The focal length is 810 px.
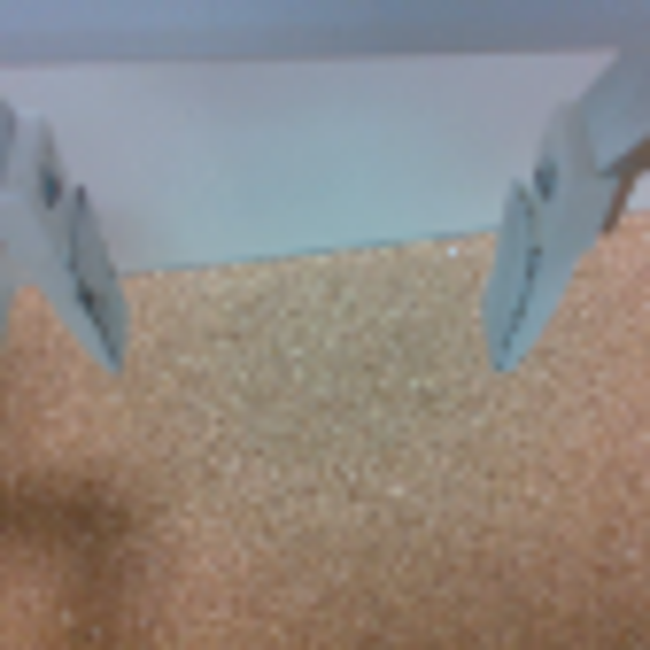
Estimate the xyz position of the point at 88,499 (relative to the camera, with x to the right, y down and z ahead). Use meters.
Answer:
(-0.109, 0.078, 0.367)

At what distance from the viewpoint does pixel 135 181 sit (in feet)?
1.379

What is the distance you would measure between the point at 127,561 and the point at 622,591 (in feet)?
0.659

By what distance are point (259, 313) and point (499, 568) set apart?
185 mm

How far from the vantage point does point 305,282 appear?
0.451 metres

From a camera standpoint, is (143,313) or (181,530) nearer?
(181,530)

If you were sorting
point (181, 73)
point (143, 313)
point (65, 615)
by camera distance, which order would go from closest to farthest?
point (65, 615) → point (181, 73) → point (143, 313)

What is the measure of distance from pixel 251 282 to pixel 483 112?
0.503ft

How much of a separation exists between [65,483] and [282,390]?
10.9 centimetres

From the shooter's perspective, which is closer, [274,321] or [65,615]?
[65,615]

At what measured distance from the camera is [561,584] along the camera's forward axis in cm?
32.3

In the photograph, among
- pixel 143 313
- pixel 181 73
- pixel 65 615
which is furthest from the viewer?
pixel 143 313

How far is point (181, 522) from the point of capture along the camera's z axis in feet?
1.170

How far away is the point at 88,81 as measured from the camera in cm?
38.2

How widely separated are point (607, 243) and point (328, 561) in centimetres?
24.1

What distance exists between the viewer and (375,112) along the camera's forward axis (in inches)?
15.92

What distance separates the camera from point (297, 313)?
437 millimetres

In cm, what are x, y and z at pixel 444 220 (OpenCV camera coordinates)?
(6.2, -5.9, 45.3)

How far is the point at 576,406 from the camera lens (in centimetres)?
38.2

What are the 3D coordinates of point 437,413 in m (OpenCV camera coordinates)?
(0.050, 0.042, 0.386)

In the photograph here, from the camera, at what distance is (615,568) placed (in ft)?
1.068

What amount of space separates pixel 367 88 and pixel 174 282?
0.501ft
